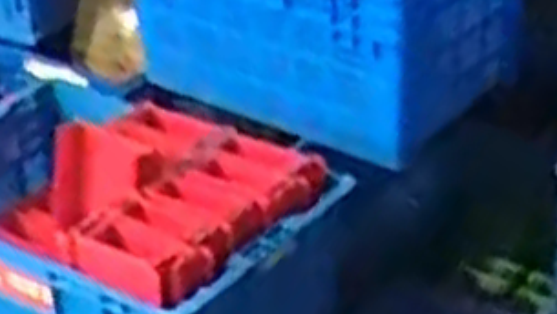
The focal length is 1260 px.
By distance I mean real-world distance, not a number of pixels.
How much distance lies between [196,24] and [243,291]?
0.47m

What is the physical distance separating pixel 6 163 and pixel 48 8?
1.200 ft

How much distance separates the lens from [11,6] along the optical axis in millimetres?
2134

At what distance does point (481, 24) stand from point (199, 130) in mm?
453

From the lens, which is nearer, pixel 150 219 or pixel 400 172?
pixel 150 219

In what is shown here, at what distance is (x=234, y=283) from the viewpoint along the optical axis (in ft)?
5.28

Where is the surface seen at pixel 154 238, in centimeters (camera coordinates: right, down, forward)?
(-15.2, 9.9, 153.2)

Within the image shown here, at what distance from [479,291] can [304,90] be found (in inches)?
16.99

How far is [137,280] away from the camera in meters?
1.47

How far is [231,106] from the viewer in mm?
2002

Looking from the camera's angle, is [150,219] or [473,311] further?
[473,311]

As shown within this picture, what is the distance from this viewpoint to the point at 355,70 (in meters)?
1.76

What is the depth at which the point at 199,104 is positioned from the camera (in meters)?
2.05

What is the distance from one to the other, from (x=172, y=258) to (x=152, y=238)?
3.37 inches

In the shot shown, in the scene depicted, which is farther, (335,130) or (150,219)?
(335,130)

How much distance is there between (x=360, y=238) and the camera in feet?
5.85

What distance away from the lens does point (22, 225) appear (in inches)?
73.76

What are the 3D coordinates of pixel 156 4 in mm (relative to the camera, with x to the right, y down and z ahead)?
(-190, -237, 1951)

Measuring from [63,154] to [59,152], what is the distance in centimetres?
1.8

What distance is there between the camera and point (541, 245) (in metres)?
1.99

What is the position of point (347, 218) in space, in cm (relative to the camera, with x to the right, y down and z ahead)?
(9.6, 8.4, 173.1)
